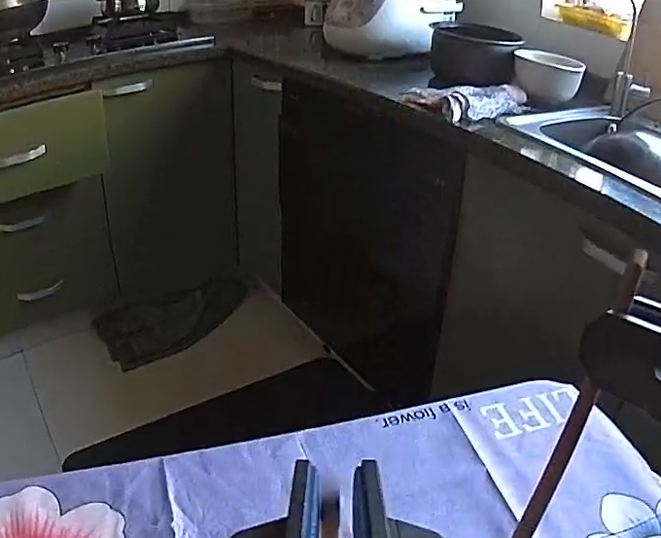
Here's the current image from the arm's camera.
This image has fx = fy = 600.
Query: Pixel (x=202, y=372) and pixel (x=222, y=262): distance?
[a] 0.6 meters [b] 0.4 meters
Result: b
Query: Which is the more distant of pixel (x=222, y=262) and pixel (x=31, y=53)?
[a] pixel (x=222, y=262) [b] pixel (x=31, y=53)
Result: a
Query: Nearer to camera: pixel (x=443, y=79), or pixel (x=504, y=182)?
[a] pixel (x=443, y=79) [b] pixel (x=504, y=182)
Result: b
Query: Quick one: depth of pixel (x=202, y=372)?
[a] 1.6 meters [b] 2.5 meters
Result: a
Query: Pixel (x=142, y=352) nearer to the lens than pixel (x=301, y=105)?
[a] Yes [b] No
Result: b
